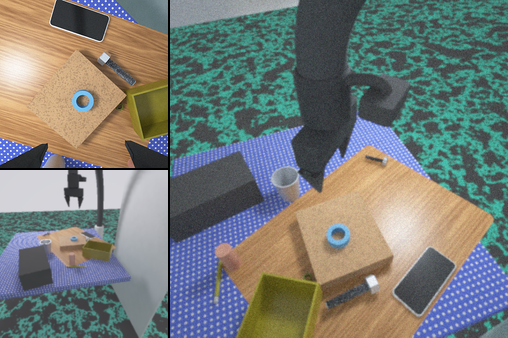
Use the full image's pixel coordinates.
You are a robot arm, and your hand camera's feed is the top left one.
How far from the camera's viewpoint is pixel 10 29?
391 millimetres

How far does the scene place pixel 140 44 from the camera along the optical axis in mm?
398

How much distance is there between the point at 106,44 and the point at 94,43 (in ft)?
0.108

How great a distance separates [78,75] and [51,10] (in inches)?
7.20

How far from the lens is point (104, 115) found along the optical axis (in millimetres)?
383

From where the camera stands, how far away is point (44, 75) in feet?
1.332

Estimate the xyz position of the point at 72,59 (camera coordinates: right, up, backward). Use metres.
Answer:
(-0.028, 0.059, -0.366)

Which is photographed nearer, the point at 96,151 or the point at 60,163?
the point at 60,163

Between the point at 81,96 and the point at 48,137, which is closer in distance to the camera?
the point at 81,96

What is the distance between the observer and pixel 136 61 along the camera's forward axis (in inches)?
15.85

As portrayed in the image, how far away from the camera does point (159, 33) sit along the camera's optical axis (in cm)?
39.4

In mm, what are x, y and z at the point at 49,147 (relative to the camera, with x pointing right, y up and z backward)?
(-99, -183, -430)

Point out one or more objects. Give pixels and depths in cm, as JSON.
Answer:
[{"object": "bolt", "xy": [115, 67], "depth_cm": 38.1}, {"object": "bin", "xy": [164, 106], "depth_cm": 41.4}, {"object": "nut", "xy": [120, 108], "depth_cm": 41.1}, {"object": "phone", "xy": [79, 20], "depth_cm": 38.2}, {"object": "box", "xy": [62, 94], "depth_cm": 37.6}]

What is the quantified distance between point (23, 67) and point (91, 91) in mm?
193

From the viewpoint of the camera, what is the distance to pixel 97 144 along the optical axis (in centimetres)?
43.0

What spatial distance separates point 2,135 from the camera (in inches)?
16.72

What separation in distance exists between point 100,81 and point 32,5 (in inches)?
10.25

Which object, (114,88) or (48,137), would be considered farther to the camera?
(48,137)
